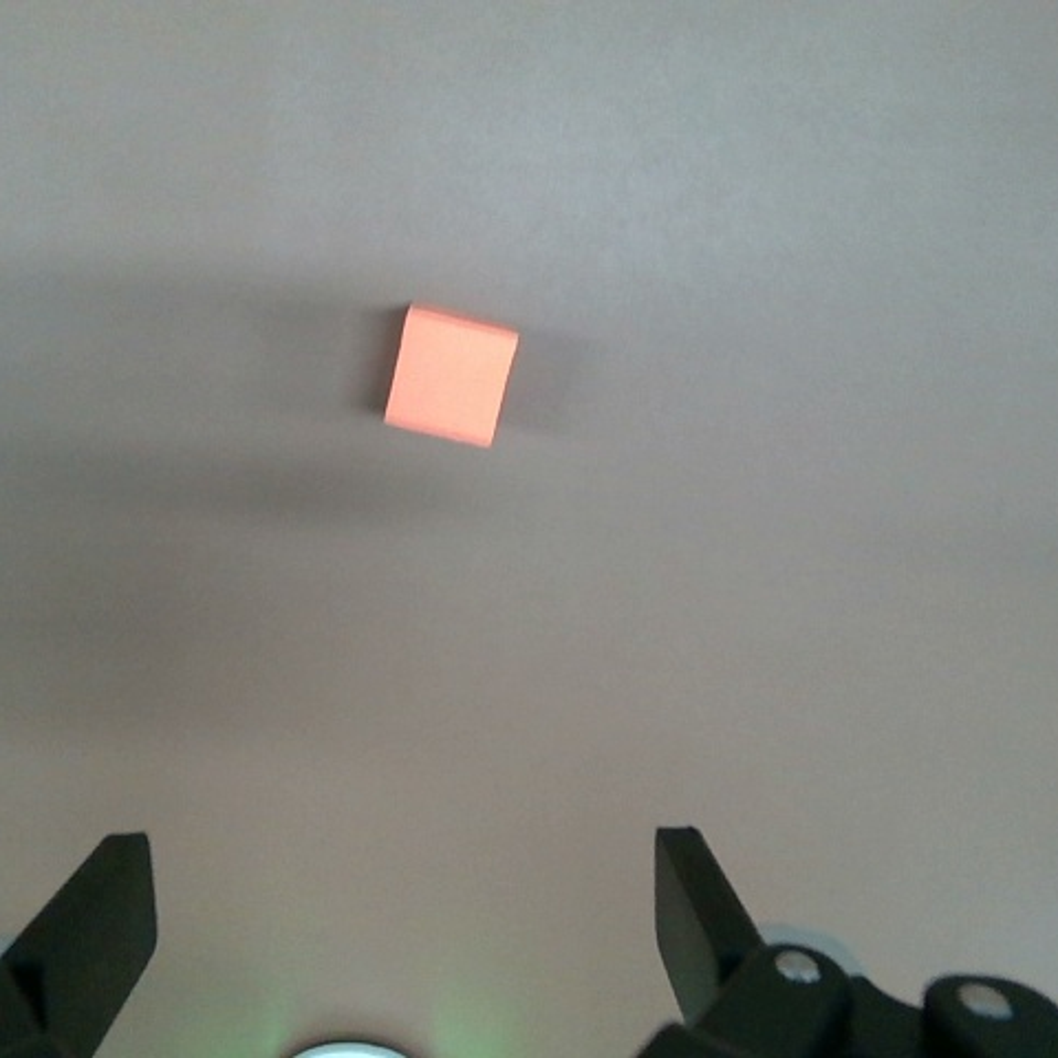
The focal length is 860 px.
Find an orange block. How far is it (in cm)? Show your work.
Position in the image: (452, 375)
Opposite edges: (435, 435), (465, 317)
Span in pixels = √((465 - 435)² + (435 - 317)²) = 122 px
Actual span ≈ 6.6 cm
Distance = focal length · actual span / span in pixels = 860 · 6.6 / 122 = 46.5 cm
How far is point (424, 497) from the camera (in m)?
0.528
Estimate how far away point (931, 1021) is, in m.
0.097
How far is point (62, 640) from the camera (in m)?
0.557
